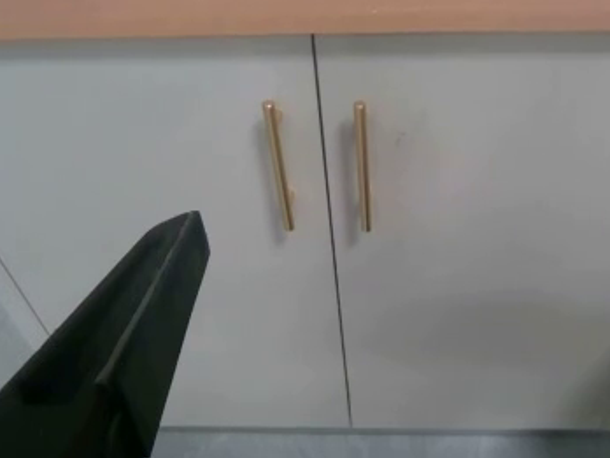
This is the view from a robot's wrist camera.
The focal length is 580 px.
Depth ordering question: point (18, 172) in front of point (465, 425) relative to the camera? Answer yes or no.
yes

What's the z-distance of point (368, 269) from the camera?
roughly 0.677 meters

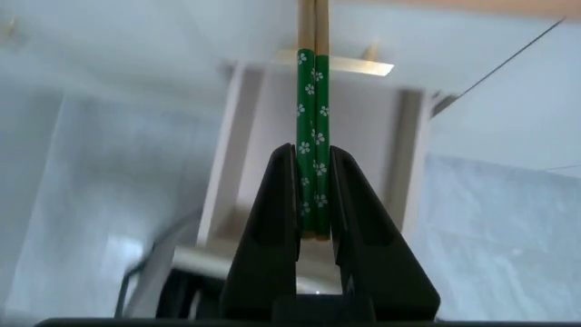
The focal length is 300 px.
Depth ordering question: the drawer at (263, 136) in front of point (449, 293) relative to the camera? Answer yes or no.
yes

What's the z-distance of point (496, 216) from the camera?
roughly 0.948 meters

